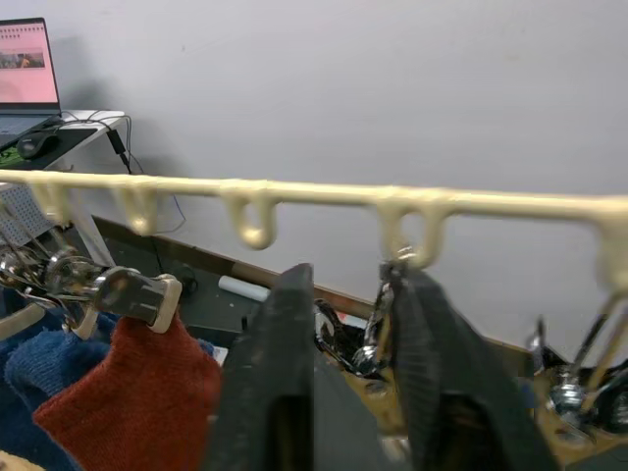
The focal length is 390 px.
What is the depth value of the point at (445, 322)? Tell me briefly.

7.4 centimeters from the camera.

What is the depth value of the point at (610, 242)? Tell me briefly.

8.6 centimeters from the camera.

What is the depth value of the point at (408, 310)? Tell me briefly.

8.0 centimeters from the camera.

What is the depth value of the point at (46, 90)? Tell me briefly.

101.3 centimeters from the camera.

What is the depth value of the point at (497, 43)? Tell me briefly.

65.2 centimeters from the camera.

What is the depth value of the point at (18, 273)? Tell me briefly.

13.6 centimeters from the camera.

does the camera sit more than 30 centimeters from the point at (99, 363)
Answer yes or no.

No

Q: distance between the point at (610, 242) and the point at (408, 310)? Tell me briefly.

It comes to 5.0 centimeters.

